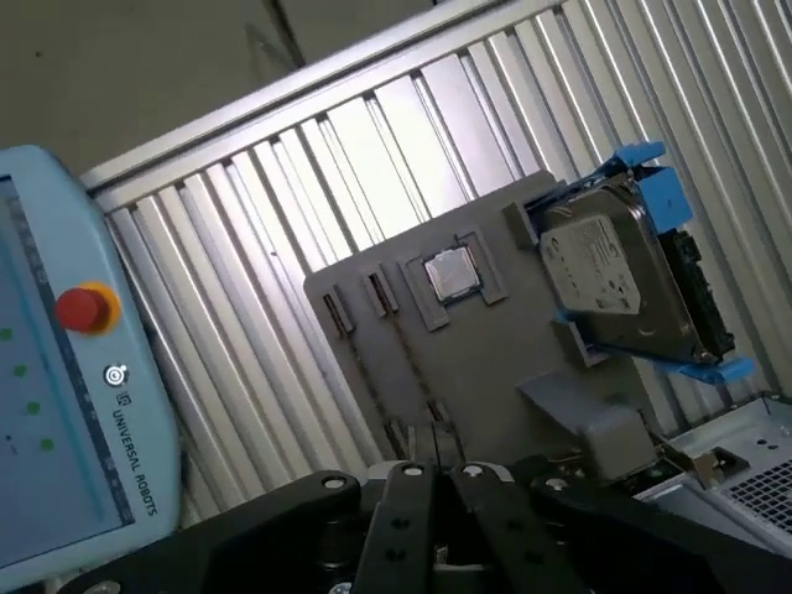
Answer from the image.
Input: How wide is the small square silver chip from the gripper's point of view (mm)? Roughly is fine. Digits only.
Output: 33
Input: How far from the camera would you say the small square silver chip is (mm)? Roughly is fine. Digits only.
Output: 355
